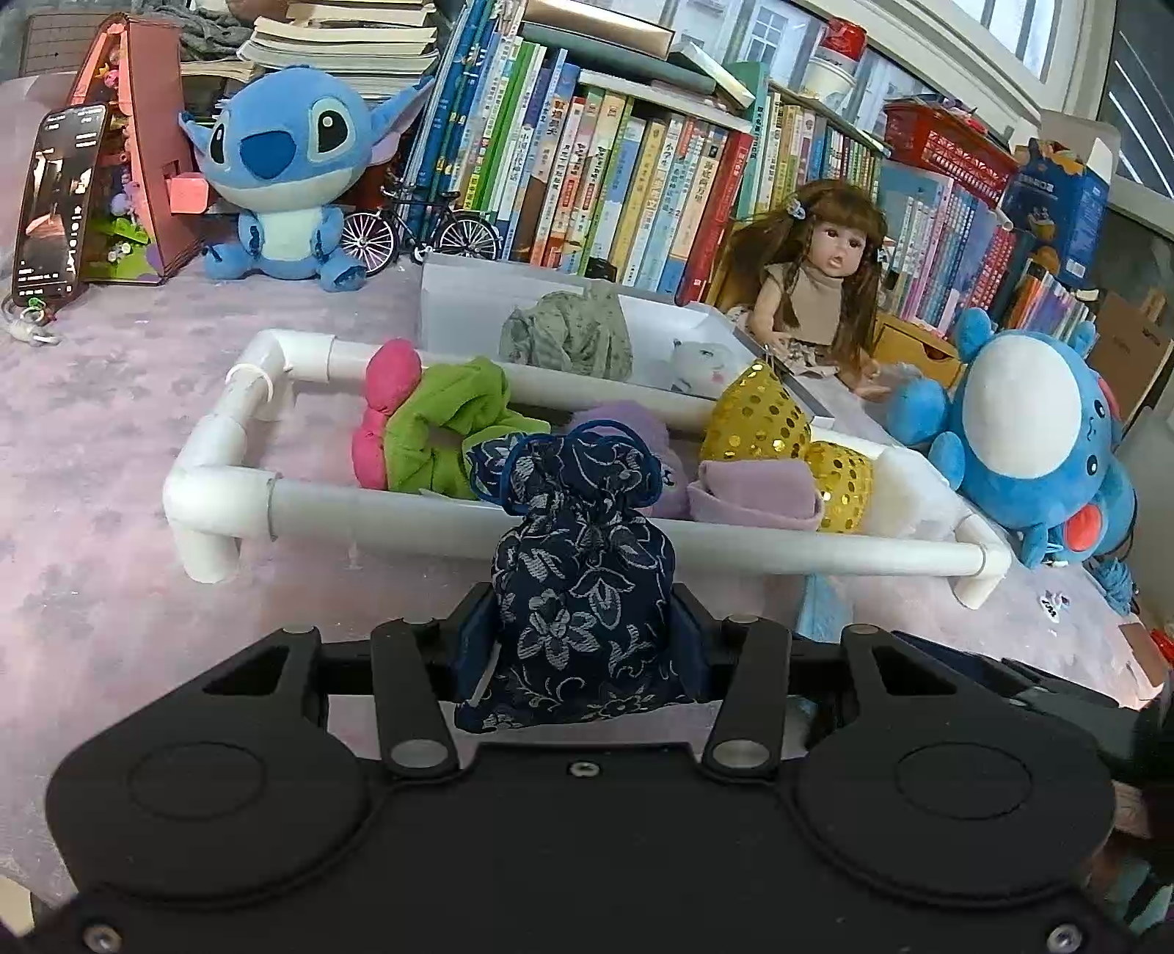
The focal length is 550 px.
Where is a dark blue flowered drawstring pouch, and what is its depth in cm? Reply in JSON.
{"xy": [584, 580], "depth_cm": 13.3}
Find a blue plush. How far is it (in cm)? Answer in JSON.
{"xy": [283, 173], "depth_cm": 32.3}
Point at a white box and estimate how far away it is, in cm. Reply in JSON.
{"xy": [470, 294], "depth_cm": 46.1}
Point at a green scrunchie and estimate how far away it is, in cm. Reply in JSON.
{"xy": [448, 426], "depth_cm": 22.0}
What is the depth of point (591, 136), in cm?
51.7
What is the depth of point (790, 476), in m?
0.237
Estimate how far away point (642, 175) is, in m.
0.560
